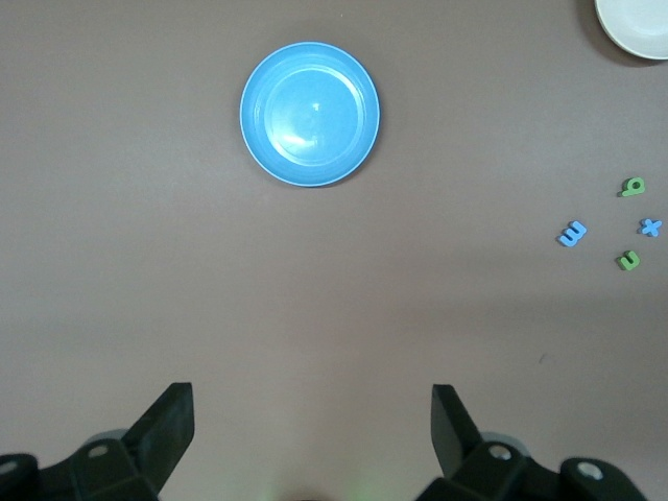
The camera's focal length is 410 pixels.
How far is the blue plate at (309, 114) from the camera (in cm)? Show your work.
Physical span ≈ 19.8 cm
Opposite edges: (260, 64), (360, 164)
Apparent span = √((360 − 260)² + (164 − 64)²) = 141 px
Distance from the camera = focal length × physical span ÷ apparent span = 410 × 19.8 ÷ 141 = 57.6 cm
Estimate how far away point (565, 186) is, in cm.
60.0
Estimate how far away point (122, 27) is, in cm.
58.7
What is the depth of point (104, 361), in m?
0.657
